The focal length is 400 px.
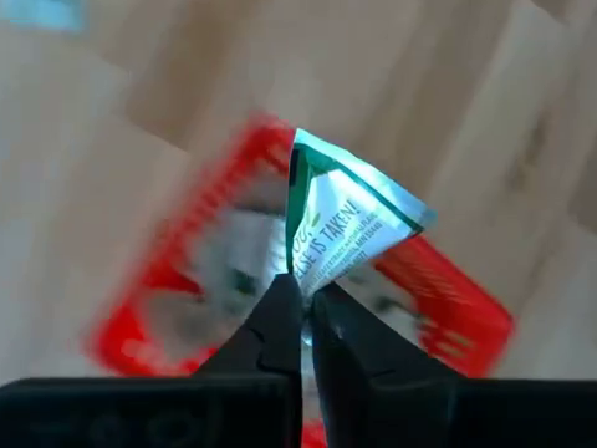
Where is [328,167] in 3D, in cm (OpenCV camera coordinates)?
(0.7, -1.4, 10.0)

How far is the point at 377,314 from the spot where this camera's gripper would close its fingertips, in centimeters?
11.1

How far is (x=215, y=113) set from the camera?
0.668ft

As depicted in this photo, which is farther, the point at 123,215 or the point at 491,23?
the point at 491,23

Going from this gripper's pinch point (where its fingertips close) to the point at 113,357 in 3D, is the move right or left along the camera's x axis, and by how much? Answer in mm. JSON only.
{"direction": "left", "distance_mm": 72}

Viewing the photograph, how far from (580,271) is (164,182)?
0.269 metres

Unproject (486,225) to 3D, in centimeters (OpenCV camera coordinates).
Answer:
(11.4, 0.1, 25.3)

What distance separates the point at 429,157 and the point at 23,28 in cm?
21.8

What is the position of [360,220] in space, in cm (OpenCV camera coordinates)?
(1.4, -0.1, 9.6)

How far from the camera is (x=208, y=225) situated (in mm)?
173

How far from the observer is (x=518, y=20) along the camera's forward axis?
24.9 centimetres

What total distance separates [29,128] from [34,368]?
0.381ft

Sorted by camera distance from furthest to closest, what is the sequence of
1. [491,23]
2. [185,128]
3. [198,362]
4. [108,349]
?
[491,23]
[185,128]
[198,362]
[108,349]

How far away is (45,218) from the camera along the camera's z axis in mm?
184

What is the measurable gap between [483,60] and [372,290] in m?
0.152

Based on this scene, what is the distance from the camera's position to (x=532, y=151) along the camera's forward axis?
0.847 ft

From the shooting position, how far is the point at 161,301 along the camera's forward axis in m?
0.175

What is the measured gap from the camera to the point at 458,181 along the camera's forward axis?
0.245 metres

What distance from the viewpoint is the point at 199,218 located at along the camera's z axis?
164 millimetres

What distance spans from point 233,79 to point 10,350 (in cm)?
17.3

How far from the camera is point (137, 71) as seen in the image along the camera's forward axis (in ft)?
0.629

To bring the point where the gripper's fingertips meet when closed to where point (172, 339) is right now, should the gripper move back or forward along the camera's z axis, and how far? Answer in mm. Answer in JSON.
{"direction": "forward", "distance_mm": 65}

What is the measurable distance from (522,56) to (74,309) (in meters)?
0.291

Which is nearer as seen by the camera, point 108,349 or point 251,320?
point 251,320

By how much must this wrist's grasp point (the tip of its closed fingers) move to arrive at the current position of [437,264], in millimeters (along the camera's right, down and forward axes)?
(60, -2, 76)

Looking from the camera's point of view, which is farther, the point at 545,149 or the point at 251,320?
the point at 545,149

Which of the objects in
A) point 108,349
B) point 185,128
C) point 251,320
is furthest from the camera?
point 185,128
